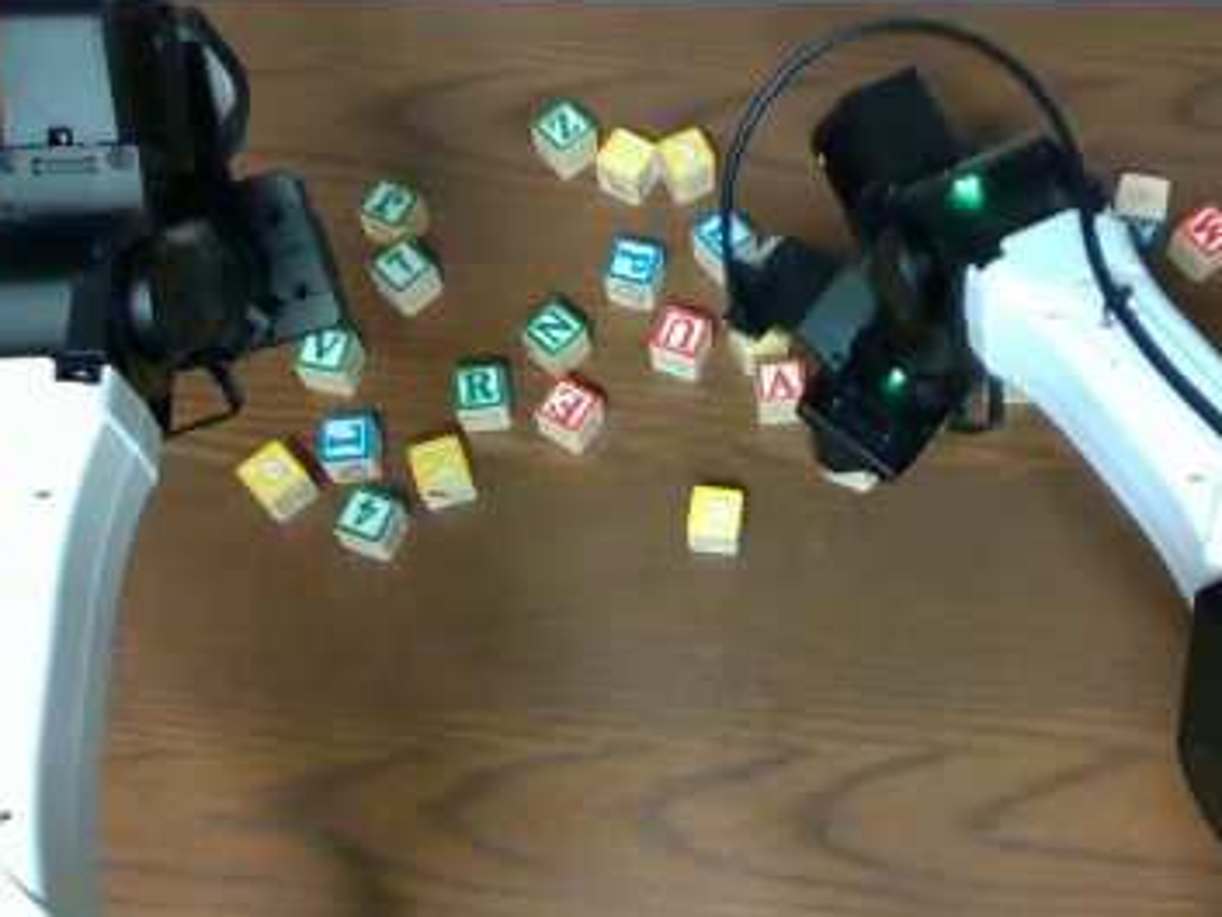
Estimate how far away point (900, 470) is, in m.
0.79
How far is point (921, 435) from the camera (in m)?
0.80
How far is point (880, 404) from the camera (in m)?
0.79
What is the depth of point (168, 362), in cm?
51.7
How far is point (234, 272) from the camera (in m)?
0.61
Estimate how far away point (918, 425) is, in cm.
80.3
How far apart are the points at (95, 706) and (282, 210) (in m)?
0.26
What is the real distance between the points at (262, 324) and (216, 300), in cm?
7.0
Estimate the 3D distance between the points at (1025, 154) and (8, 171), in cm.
38.2
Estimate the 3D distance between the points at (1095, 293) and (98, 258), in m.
0.35
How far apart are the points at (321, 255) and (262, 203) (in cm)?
3.1
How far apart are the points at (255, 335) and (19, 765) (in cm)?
28.1
